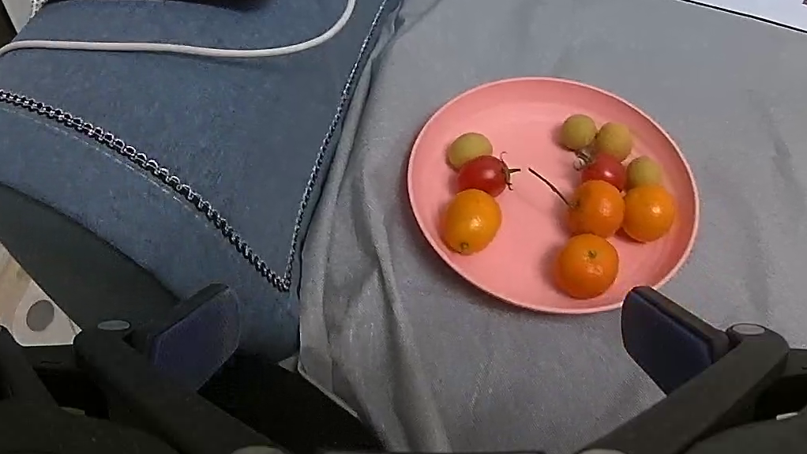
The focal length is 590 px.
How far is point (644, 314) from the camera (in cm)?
12.3
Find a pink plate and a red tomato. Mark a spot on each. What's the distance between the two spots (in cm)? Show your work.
Pink plate: pixel (522, 114), depth ≈ 44.3 cm
Red tomato: pixel (487, 171), depth ≈ 38.1 cm
Difference across the image ≈ 5.2 cm
Depth difference = 44.3 - 38.1 = 6.2 cm
Distance = √(difference across the image² + depth difference²) = √(5.2² + 6.2²) = 8.1 cm
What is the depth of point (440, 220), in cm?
37.0
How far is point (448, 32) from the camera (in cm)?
49.8
